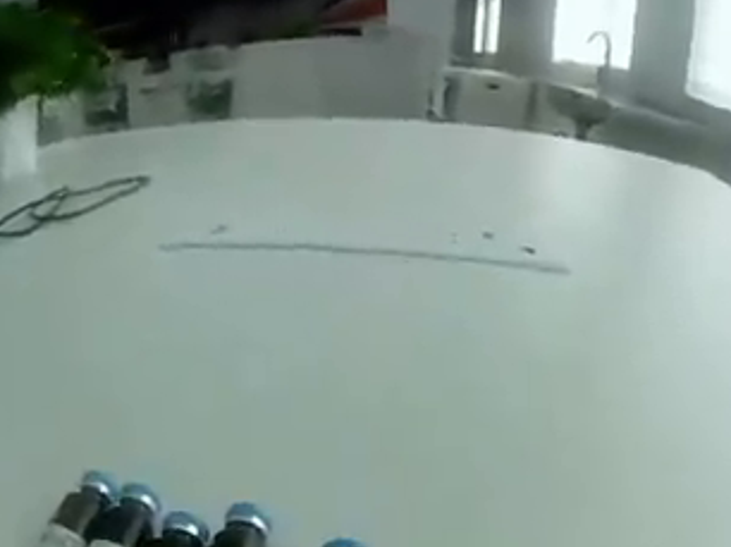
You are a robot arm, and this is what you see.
> What's the range from the camera to the surface at (x=435, y=163)?
0.58 m
> Estimate how far from the lens the surface at (x=548, y=209) is.
0.45 m
> From the camera, how far is the surface at (x=510, y=25)?
4.08 m
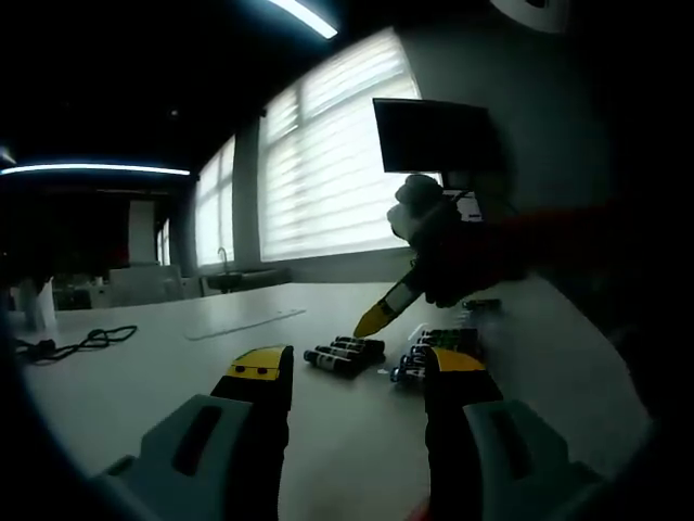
> What's the range from the camera to the surface at (x=348, y=109)?
1.46 m
> Estimate how far from the lens the surface at (x=382, y=188) is.
1.37 m
> From the camera, how far is the surface at (x=211, y=280)?
1.68 m
